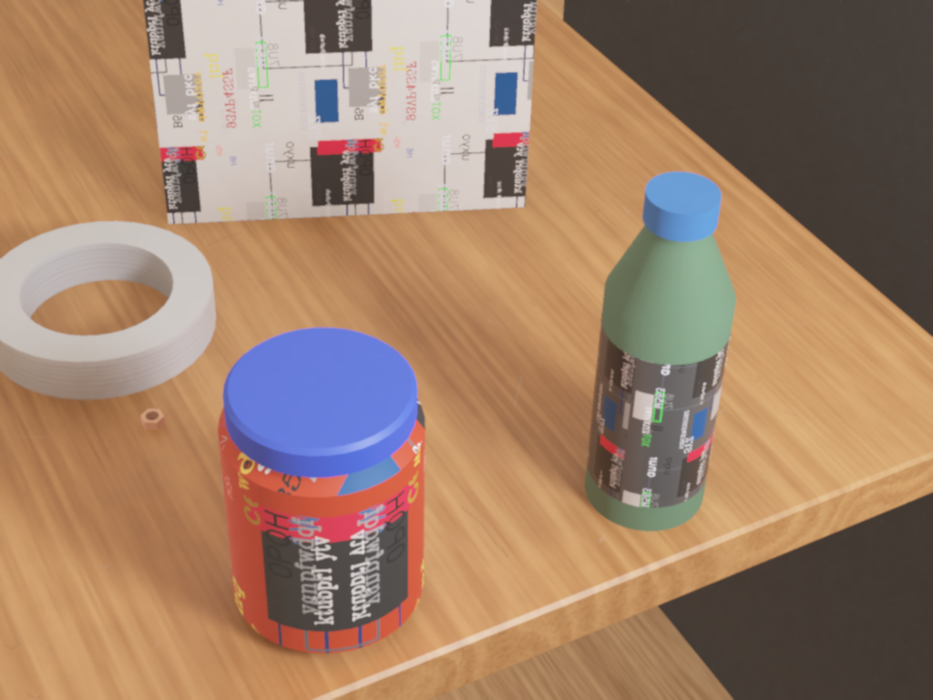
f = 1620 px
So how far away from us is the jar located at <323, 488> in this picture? 23.7 inches
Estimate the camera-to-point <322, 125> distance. 34.0 inches
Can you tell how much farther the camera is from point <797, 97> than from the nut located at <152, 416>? 16.1 inches
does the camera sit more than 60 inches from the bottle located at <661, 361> No
